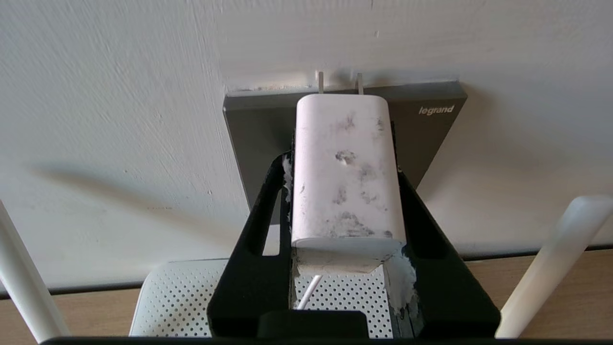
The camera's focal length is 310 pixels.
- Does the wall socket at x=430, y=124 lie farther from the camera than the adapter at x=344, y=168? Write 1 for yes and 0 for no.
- 1
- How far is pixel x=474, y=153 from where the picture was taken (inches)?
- Approximately 6 inches.
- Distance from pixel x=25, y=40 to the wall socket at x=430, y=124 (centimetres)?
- About 13 centimetres.
